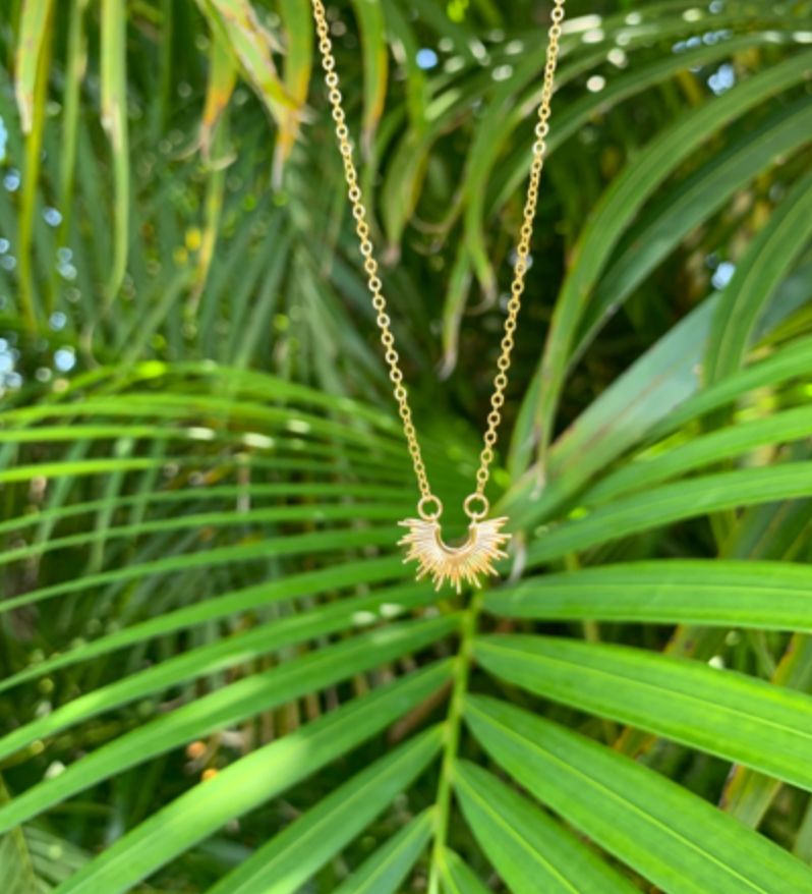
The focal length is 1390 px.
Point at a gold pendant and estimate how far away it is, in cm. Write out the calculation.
Location: (454, 556)
Endpoints: (398, 543), (507, 554)
Size in the image = sqrt((507 - 398)**2 + (554 - 543)**2) = 110 px
Physical size ~ 1.6 cm
Depth = focal length * physical size / size in the image = 1390 * 1.6 / 110 = 20.2 cm
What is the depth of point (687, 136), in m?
0.230
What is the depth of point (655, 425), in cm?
21.9
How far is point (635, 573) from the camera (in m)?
0.191
